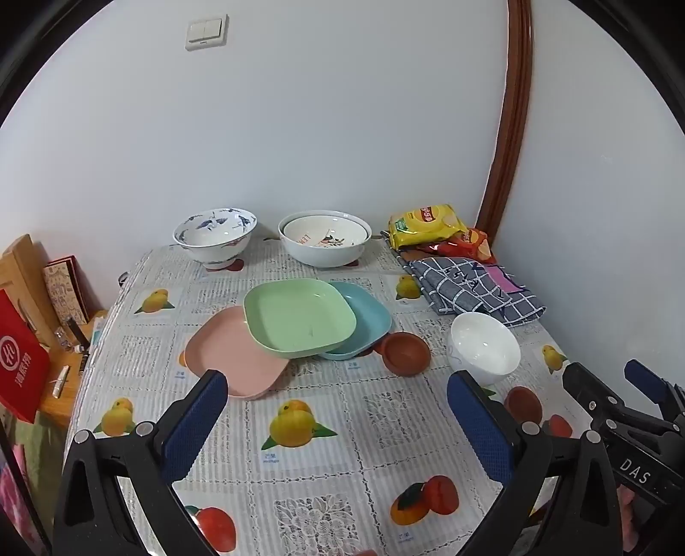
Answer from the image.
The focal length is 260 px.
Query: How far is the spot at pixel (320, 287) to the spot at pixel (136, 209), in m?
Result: 0.517 metres
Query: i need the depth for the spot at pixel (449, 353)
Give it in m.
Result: 0.339 metres
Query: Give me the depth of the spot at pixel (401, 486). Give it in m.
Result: 0.229 metres
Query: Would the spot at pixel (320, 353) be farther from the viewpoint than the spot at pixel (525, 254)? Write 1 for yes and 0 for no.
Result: 0
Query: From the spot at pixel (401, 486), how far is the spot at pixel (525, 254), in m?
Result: 0.689 metres
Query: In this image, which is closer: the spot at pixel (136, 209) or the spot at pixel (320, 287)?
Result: The spot at pixel (320, 287)
